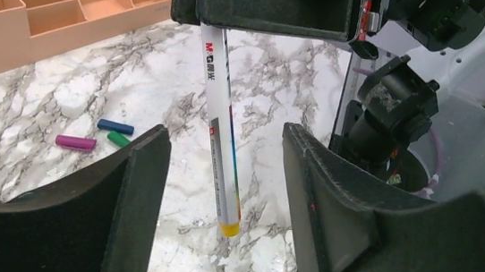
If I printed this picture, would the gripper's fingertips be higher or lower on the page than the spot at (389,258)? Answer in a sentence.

In the picture, the gripper's fingertips appear higher than the spot at (389,258).

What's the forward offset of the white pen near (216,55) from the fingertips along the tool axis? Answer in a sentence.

Depth-wise, along the approach, the white pen near (216,55) lies in front of the fingers by 1.6 cm.

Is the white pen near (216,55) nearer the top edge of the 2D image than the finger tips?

Yes.

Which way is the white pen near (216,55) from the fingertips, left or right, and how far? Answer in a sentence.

Relative to the jaws, the side-to-side position of the white pen near (216,55) is 0.3 cm to the left.

